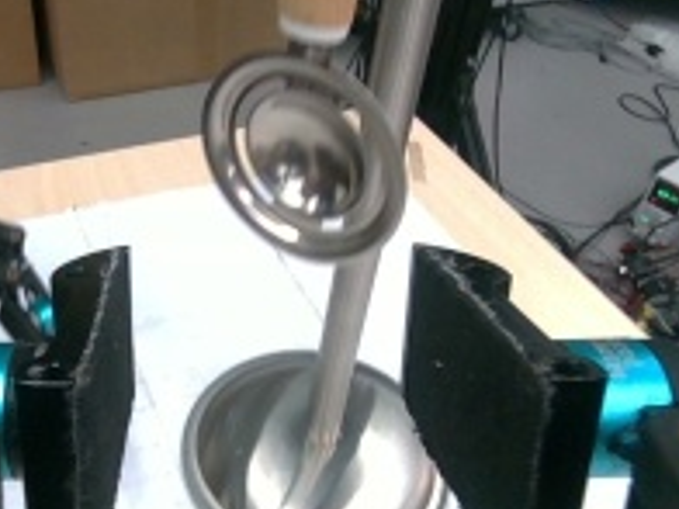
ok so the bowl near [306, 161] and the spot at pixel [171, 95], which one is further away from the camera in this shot spot at pixel [171, 95]
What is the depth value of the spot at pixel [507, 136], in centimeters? 204.2
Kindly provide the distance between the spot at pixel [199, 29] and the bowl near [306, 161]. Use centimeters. 181.1
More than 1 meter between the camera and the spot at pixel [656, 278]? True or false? True.
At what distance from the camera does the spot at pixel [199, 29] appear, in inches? 75.8
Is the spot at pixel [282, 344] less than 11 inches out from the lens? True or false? False.
